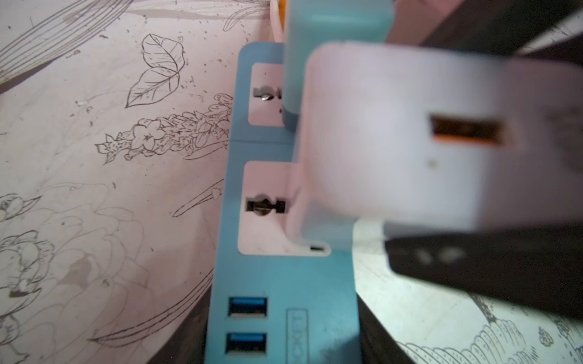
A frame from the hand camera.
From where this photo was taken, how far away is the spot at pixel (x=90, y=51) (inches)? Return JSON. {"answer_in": 5.5}
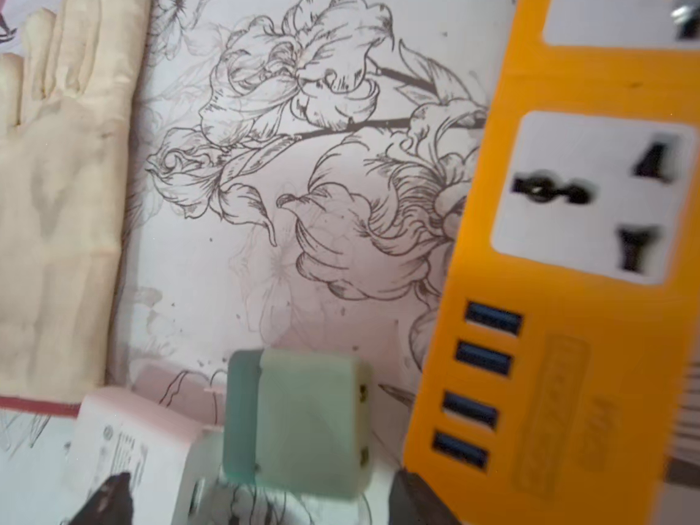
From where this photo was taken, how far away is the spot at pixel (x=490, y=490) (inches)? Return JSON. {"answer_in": 4.2}
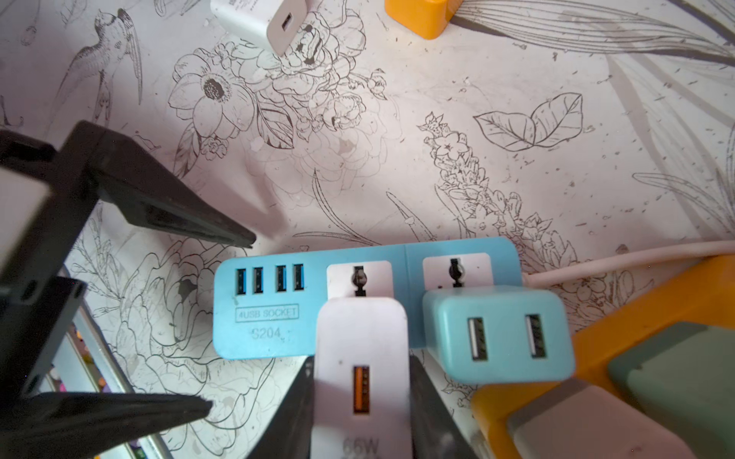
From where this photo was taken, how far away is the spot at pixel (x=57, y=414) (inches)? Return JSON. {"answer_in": 3.8}
